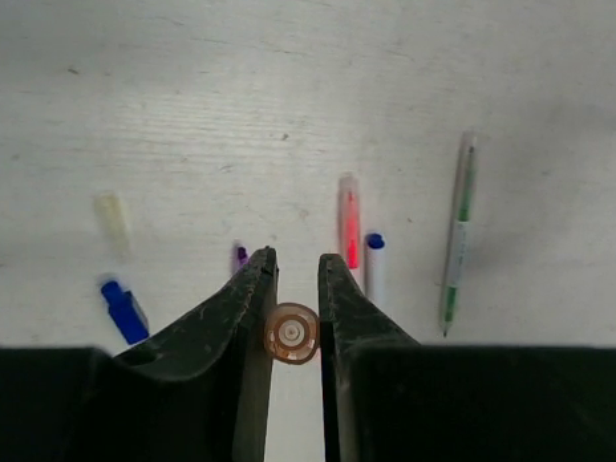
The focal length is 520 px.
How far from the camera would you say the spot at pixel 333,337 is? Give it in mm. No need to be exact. 86
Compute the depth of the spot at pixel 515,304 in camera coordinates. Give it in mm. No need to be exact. 373
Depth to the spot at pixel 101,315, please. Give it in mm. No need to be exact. 262
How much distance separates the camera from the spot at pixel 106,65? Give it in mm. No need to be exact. 206
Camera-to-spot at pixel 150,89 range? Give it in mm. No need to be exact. 216
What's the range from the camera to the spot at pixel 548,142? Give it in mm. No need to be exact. 307
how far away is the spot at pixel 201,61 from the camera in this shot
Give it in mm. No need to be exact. 218
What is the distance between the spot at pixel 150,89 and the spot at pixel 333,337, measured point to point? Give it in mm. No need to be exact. 167
